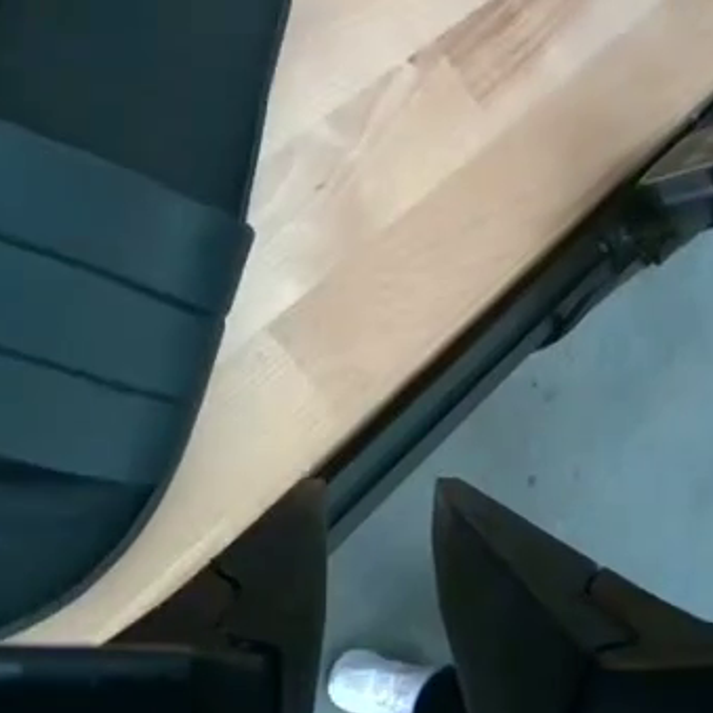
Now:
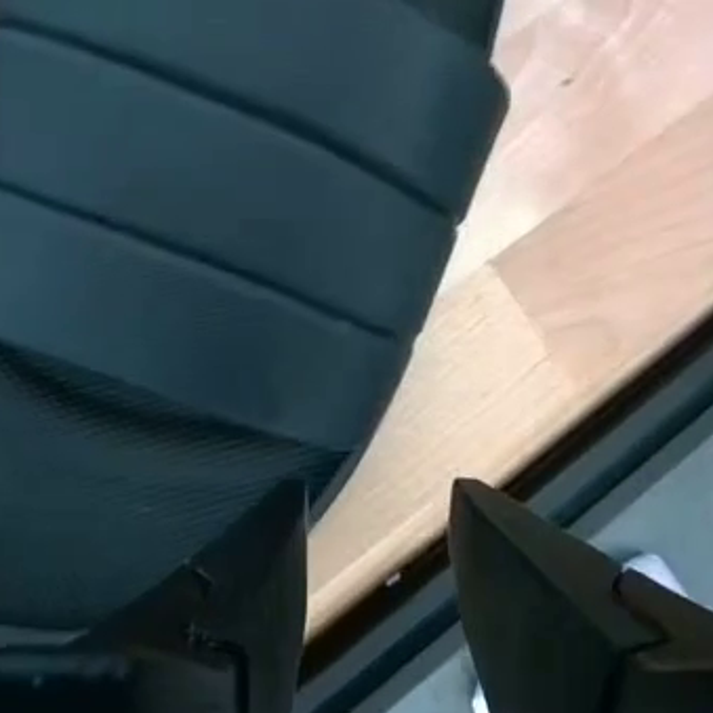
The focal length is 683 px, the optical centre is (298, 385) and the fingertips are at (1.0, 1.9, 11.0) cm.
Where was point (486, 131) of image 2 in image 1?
[230, 261]
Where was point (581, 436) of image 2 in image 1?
[343, 454]
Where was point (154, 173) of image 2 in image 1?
out of view
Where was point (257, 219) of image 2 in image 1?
[70, 330]
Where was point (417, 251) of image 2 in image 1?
[190, 344]
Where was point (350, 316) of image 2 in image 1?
[144, 391]
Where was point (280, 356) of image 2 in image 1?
[93, 424]
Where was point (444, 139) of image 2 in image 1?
[201, 270]
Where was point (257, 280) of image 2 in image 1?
[72, 371]
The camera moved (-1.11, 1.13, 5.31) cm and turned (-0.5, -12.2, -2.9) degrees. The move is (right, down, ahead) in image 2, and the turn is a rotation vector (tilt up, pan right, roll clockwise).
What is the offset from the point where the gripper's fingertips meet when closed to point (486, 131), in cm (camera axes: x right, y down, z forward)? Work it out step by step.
Same point in image 1: (230, 261)
Lens distortion: small
Without the rotation = (230, 261) rotated by (0.5, 12.2, 2.9) degrees = (383, 255)
Disparity in y = 255 - 131 = 124 px
Pixels from centre = 255 - 385 = -130 px
Depth = (focal length * move down - pixels from centre * move ahead) / disparity = (683 * 1.13 - (-130) * 5.31) / 124 = (771.79 - (-690.3)) / 124 = 1462.09 / 124 = 11.8 cm
Right of the camera = (x - centre x) * depth / focal length = (486 - 298) * 11.8 / 683 = 3.2 cm
Down from the camera = (y - centre y) * depth / focal length = (131 - 385) * 11.8 / 683 = -4.4 cm
Offset = (right, down, depth) - fingertips = (3.2, -4.4, 11.8) - (1.0, 1.9, 11.0) = (2.2, -6.3, 0.8) cm
Would closing now pinch that exact spot? no
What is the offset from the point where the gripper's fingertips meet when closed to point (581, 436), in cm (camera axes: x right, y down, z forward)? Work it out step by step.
Same point in image 1: (343, 454)
Lens distortion: small
Without the rotation = (343, 454) rotated by (0.5, 12.2, 2.9) degrees = (490, 456)
Disparity in x = 490 - 581 = -91 px
Pixels from centre = 490 - 298 = 192 px
Depth = (focal length * move right - pixels from centre * move ahead) / disparity = (683 * (-1.11) - 192 * 5.31) / (-91) = (-758.13 - 1019.52) / (-91) = -1777.65 / (-91) = 19.5 cm
Right of the camera = (x - centre x) * depth / focal length = (581 - 298) * 19.5 / 683 = 8.1 cm
Down from the camera = (y - centre y) * depth / focal length = (436 - 385) * 19.5 / 683 = 1.5 cm
Offset = (right, down, depth) - fingertips = (8.1, 1.5, 19.5) - (1.0, 1.9, 11.0) = (7.1, -0.4, 8.5) cm
Would closing now pinch that exact spot? no
